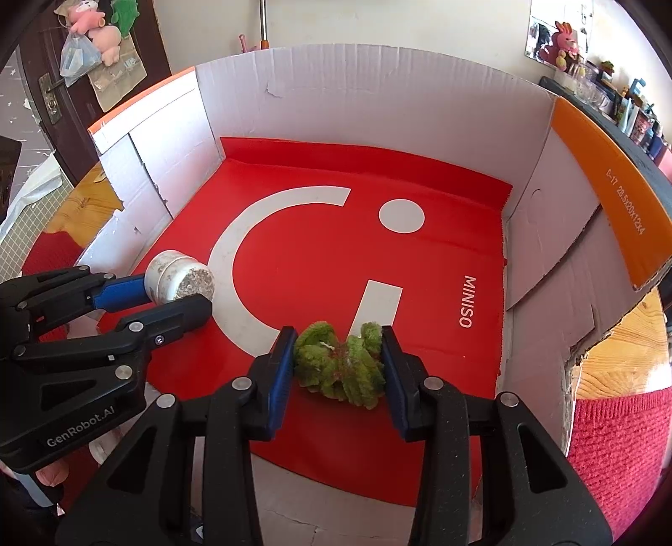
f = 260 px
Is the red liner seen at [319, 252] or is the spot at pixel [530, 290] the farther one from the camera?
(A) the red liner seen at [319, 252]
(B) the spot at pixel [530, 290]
A
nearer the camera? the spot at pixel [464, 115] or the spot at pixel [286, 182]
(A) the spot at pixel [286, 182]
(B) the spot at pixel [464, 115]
B
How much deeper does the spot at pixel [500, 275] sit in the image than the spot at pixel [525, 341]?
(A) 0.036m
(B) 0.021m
A
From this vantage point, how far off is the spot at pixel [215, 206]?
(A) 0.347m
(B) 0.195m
B
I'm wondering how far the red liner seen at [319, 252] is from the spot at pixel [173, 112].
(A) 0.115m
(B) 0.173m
B
